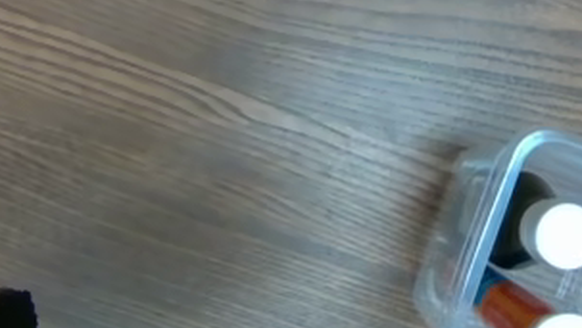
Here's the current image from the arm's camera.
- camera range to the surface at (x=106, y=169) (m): 0.37
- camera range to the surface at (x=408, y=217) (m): 0.39
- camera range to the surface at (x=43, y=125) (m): 0.37
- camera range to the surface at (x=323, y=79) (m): 0.38
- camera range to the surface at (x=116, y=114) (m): 0.37
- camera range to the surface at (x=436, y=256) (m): 0.39
